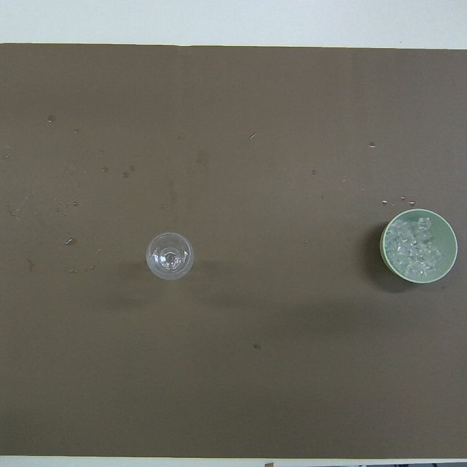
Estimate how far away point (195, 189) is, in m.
0.87
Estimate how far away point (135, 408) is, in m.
0.82
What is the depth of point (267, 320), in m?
0.84
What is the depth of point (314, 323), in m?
0.84
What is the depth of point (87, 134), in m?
0.88
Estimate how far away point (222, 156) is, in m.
0.88
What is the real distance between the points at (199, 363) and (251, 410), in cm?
12.6
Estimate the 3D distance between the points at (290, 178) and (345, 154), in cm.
12.1
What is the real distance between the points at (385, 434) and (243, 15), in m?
0.85
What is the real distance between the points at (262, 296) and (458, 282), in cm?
37.2
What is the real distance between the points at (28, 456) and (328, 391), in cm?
56.5
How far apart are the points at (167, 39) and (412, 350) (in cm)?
77.2
